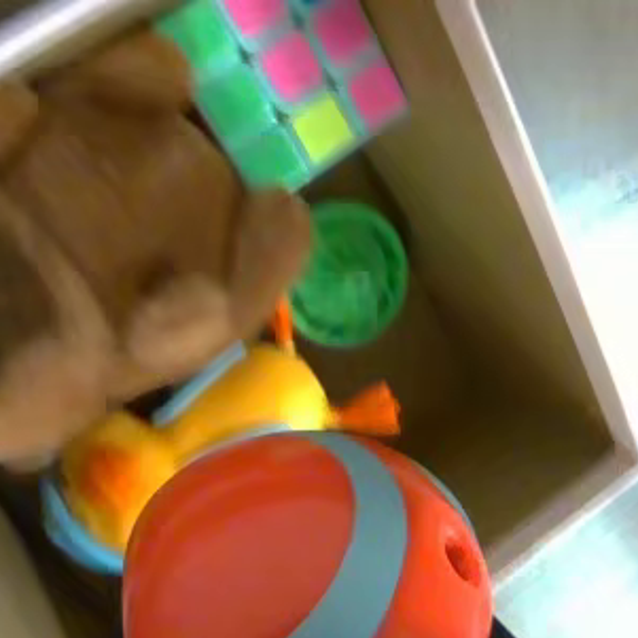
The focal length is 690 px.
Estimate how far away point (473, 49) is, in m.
0.168
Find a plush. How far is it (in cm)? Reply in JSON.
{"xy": [66, 272], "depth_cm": 15.9}
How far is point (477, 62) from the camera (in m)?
0.170
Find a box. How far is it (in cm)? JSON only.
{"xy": [486, 357], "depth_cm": 27.1}
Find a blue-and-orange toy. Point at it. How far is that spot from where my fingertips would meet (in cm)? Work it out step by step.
Where the fingertips would meet: pixel (309, 627), depth ≈ 9.5 cm
Blue-and-orange toy: pixel (255, 395), depth ≈ 23.0 cm
Ahead = object depth - fingertip depth = 23.0 - 9.5 = 13.5 cm
Right of the fingertips ≈ -1.9 cm
Down from the fingertips ≈ -3.0 cm
Straight-line distance = √(ahead² + right² + down²) = √(13.5² + (-1.9)² + (-3.0)²) = 14.0 cm
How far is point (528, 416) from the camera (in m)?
0.261
